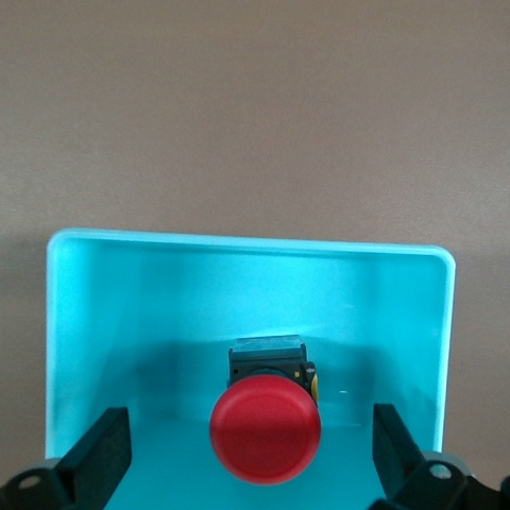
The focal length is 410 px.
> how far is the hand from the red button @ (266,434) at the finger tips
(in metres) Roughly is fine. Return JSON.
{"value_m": 0.03}
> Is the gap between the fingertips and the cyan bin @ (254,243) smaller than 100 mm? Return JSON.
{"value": true}
